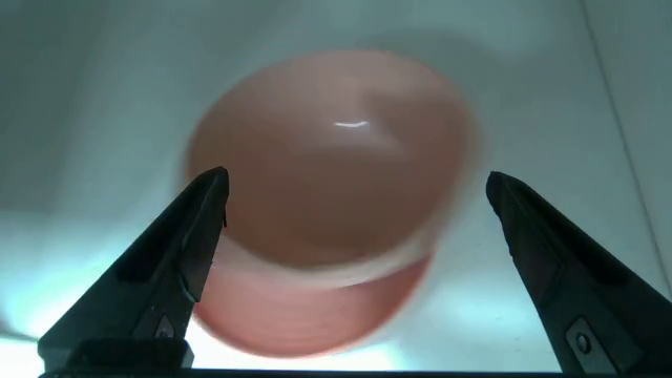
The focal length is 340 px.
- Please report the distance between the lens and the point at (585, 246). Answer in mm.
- 85 mm
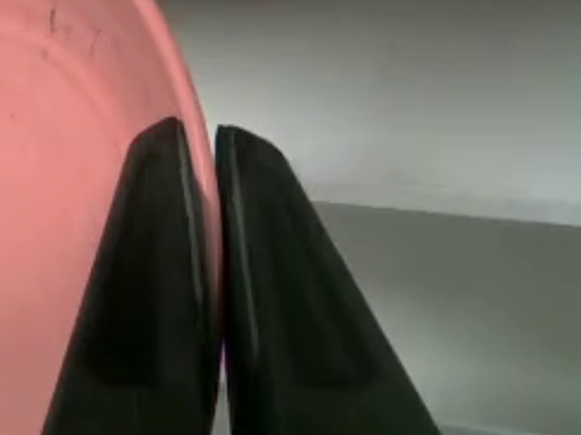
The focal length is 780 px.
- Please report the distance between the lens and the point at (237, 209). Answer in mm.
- 104 mm
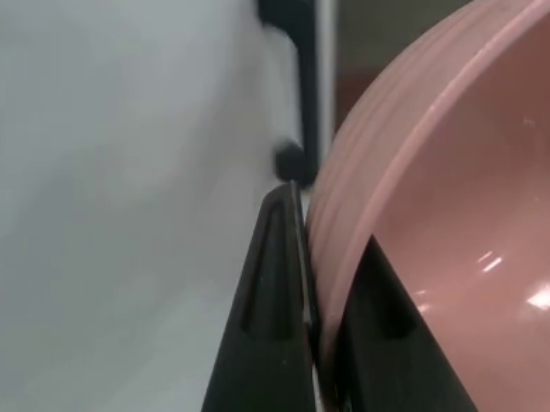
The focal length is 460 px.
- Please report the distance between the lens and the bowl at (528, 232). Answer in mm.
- 157 mm
